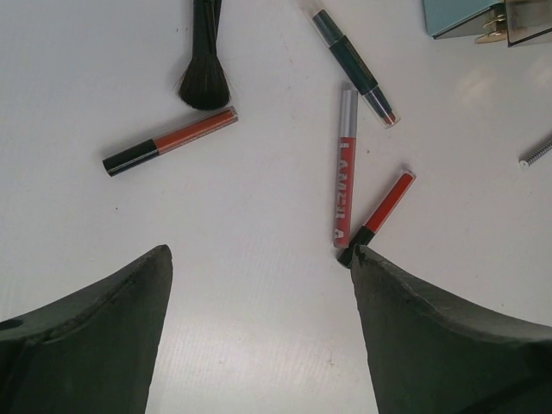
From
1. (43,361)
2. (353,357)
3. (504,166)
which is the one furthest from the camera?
(504,166)

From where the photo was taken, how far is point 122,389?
9.6 centimetres

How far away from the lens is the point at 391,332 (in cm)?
10.3

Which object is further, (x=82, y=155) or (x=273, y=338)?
(x=273, y=338)

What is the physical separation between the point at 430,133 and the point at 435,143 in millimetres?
11

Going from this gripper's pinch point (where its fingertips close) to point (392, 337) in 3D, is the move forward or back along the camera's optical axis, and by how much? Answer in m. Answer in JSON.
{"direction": "back", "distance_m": 0.047}

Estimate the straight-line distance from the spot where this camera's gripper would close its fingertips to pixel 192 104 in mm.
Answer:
165

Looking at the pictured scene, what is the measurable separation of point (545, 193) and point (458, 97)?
0.148m

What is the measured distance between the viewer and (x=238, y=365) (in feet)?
1.011

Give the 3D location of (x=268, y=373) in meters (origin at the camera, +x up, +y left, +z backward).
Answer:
(-0.142, 0.007, -0.316)

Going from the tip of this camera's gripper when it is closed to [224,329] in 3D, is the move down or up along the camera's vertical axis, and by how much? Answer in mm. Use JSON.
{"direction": "down", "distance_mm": 83}

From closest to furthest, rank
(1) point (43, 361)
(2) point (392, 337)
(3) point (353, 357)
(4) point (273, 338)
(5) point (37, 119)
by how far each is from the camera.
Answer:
(1) point (43, 361), (2) point (392, 337), (5) point (37, 119), (4) point (273, 338), (3) point (353, 357)

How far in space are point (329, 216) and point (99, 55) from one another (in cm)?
21.7

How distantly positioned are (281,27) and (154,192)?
0.167m

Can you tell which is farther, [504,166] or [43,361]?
[504,166]

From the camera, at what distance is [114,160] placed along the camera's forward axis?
0.844 ft

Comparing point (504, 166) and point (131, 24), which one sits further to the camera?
point (504, 166)

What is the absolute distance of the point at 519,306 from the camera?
0.396m

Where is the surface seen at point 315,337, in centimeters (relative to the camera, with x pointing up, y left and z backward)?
(-11.5, -3.4, -32.7)

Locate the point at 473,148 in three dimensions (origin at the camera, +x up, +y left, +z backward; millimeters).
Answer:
(57, -192, -365)

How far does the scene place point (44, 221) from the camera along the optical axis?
0.257 meters

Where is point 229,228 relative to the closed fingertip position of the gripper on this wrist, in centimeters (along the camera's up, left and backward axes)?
(0.1, 3.1, -14.9)

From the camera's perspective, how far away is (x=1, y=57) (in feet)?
0.795

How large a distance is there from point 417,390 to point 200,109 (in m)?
0.244

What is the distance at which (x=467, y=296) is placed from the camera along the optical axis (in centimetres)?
37.5

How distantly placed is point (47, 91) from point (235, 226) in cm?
16.6

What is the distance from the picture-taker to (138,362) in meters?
0.107
